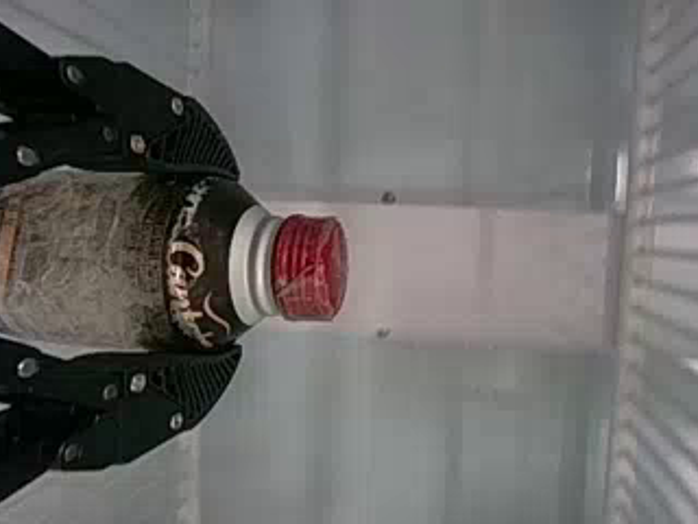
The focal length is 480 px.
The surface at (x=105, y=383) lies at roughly 5 inches from the camera.
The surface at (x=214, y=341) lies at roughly 6 inches from the camera.
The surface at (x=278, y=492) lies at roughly 14 inches from the camera.
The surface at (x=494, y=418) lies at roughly 12 inches from the camera.
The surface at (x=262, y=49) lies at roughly 13 inches from the camera.
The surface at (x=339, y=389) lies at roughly 13 inches from the camera.
